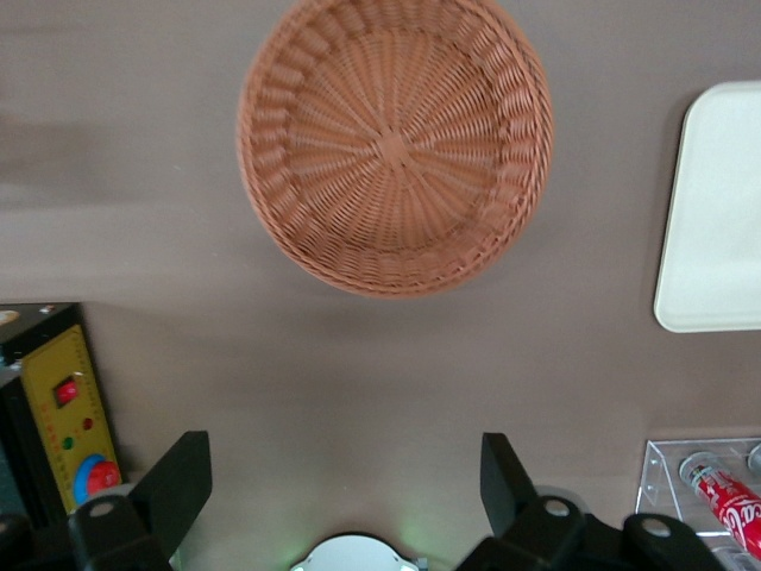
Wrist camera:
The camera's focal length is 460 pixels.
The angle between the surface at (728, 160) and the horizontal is 1°.
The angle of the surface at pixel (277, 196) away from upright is 30°.
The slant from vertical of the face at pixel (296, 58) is 33°.
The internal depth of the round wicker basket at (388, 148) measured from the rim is 4.6 cm.
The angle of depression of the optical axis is 71°.
